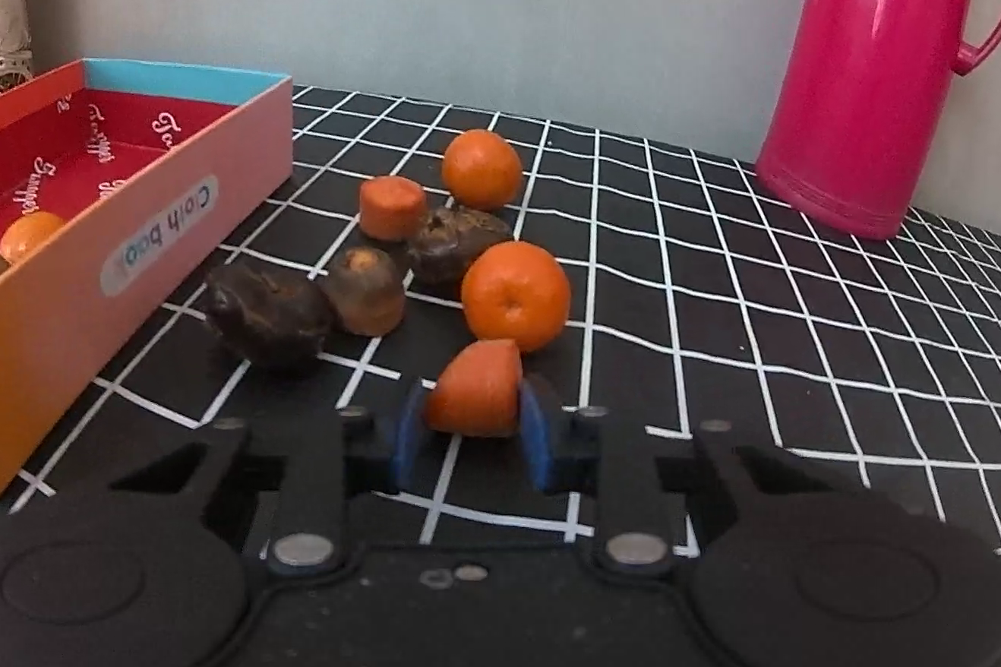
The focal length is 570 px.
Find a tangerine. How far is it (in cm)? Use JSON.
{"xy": [517, 290], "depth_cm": 18.9}
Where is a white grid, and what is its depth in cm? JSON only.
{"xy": [682, 167], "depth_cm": 38.5}
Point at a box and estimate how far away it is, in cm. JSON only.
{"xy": [197, 143], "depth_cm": 19.9}
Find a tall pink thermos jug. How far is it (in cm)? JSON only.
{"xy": [880, 47], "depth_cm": 28.3}
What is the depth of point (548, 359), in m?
0.203
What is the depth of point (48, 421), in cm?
13.8
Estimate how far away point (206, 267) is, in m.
0.224
